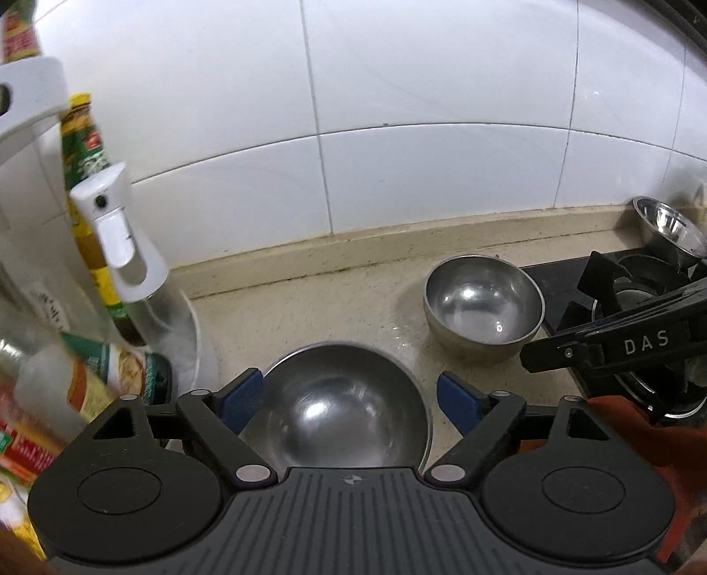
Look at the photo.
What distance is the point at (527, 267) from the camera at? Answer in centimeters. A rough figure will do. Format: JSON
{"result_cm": 37}

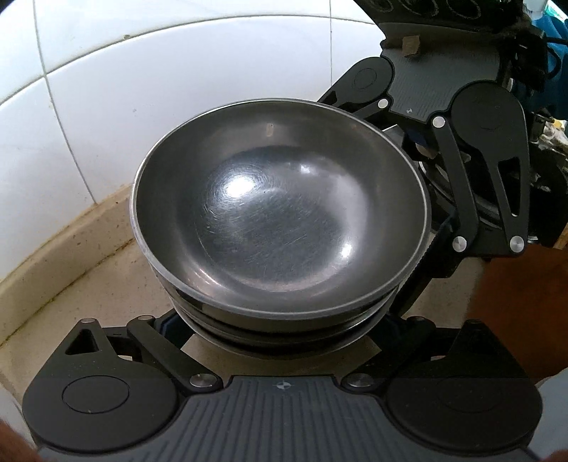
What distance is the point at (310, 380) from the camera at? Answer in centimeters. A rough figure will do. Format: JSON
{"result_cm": 6}

